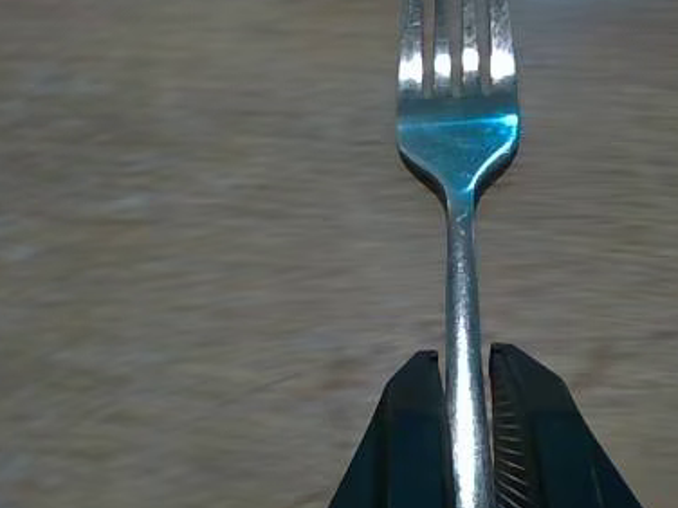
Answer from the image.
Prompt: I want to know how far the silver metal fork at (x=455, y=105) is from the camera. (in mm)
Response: 129

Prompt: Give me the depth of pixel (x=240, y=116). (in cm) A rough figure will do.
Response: 15

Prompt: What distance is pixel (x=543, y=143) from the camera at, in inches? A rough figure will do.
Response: 5

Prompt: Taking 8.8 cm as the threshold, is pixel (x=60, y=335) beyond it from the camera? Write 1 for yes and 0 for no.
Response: 1

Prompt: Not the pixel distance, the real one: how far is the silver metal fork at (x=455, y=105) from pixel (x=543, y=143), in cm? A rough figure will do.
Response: 2

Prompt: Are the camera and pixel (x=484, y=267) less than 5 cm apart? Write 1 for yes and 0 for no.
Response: 0

